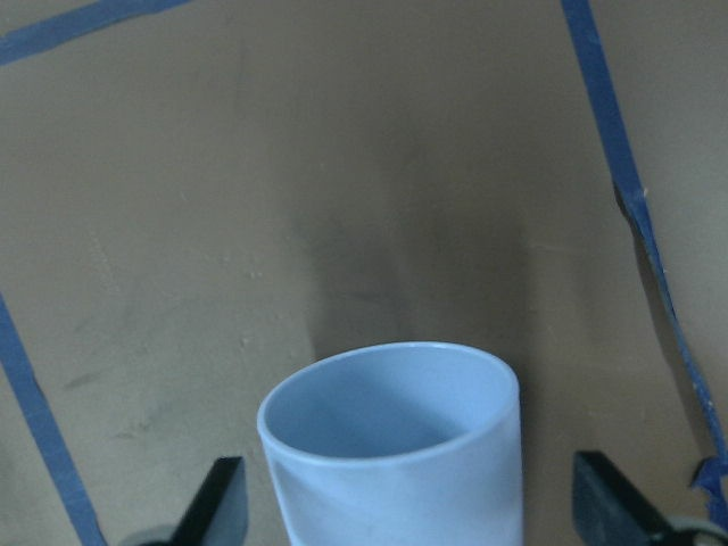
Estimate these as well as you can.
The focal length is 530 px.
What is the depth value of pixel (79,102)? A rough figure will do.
About 19 cm
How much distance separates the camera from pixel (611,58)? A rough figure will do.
About 19 cm
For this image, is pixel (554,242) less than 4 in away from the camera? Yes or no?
No
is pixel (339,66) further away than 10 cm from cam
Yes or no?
Yes
